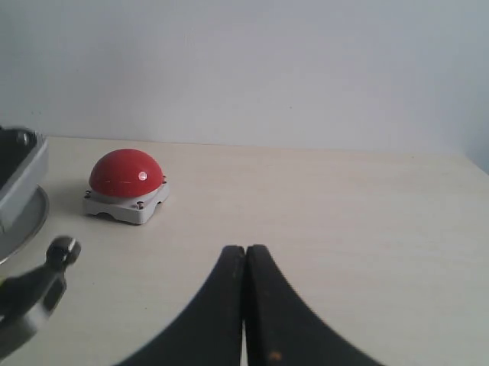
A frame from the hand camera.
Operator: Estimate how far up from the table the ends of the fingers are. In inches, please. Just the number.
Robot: 7.9
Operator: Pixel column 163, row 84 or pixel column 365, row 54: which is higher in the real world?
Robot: pixel column 365, row 54
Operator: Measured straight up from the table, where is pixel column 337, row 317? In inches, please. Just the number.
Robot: 0.0
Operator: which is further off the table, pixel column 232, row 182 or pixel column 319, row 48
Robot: pixel column 319, row 48
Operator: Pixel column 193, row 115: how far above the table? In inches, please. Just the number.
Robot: 2.2
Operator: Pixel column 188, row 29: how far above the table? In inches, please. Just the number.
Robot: 7.9
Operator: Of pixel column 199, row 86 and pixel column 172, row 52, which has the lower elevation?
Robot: pixel column 199, row 86
